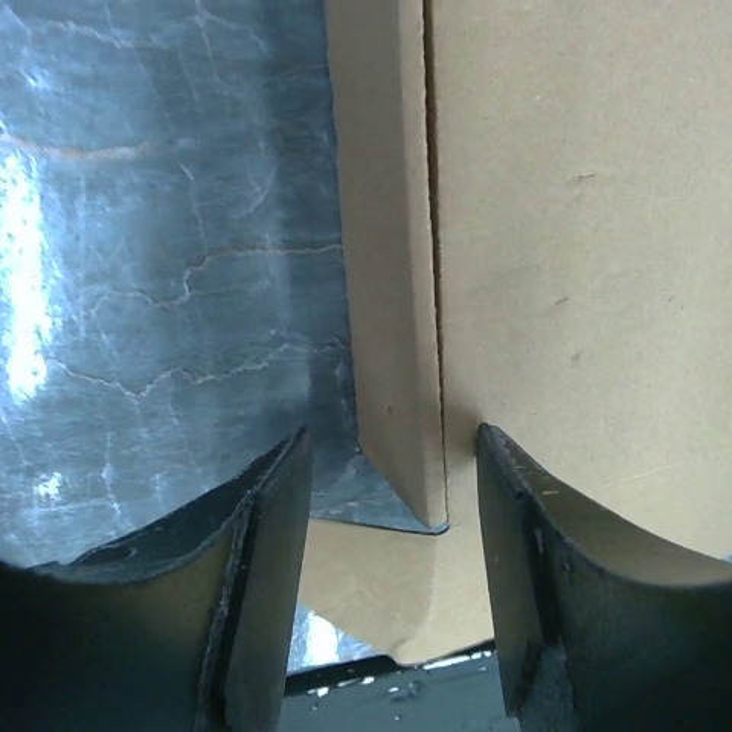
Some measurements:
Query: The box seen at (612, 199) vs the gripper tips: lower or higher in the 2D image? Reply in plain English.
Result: The box seen at (612, 199) is higher in the 2D image.
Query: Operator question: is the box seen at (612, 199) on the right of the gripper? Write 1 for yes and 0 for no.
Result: 1
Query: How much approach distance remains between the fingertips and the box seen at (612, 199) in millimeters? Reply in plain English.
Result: In the gripper's forward direction, the gap from the tips to the box seen at (612, 199) measures 43 millimeters.
